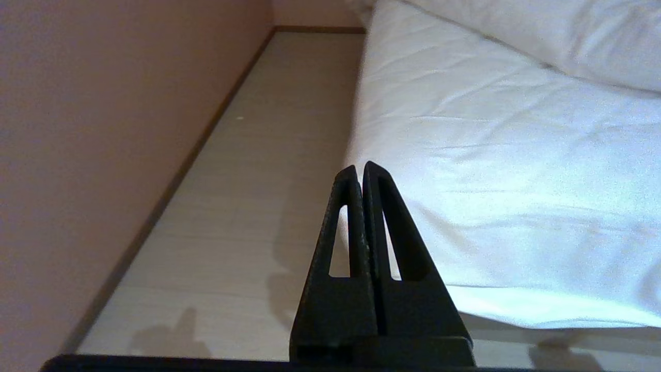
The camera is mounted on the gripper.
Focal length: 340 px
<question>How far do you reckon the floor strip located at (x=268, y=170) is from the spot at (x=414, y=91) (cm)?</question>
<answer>80.8 cm</answer>
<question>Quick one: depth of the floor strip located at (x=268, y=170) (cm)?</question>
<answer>134.5 cm</answer>
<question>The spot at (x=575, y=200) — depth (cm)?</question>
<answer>48.5 cm</answer>
